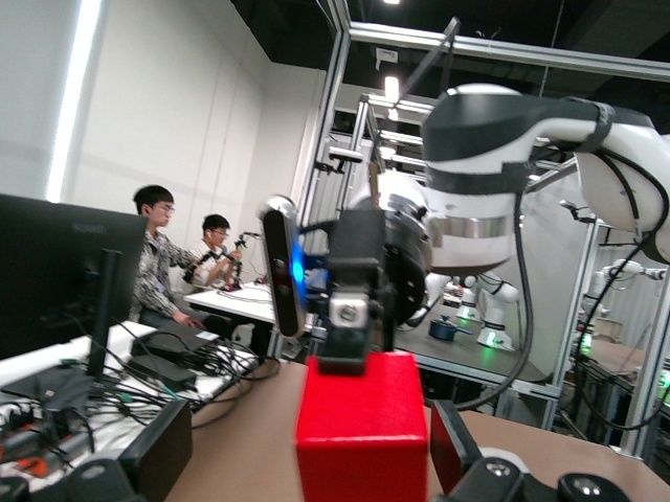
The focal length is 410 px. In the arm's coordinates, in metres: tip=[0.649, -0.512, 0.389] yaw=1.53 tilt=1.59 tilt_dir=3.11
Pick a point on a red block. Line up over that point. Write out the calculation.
Red block: pixel (361, 433)
Where the gripper would land: (305, 442)
Error right in the image ≈ 0.022 m
Error up in the image ≈ 0.003 m
Image right, in the arm's axes = (cos(yaw), sin(yaw)) = (cos(1.53), sin(1.53)) = (0.041, 0.999)
Image up, in the arm's axes = (-sin(yaw), cos(yaw)) = (-0.999, 0.041)
Move = error right × image right + error up × image up = 0.022 × (0.041, 0.999) + 0.003 × (-0.999, 0.041) = (-0.002, 0.022) m
Goal = tip + move = (0.649, -0.512) + (-0.002, 0.022) = (0.647, -0.490) m
Length of the move = √((-0.002)² + 0.022²) = 0.022 m
Lined up already (within 0.02 m)? 0.022 ≥ 0.02, so no
